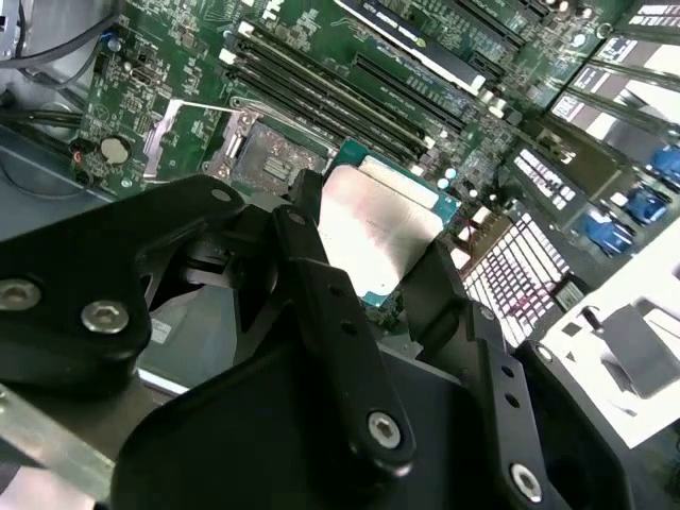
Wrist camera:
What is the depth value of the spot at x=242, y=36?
265 millimetres
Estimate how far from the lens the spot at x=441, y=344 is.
125 millimetres
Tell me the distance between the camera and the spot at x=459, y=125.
293 millimetres
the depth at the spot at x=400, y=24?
210 millimetres
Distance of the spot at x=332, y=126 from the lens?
304 millimetres
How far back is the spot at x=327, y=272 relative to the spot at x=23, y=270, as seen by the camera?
31 millimetres
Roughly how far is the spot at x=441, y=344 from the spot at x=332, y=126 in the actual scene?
217 millimetres
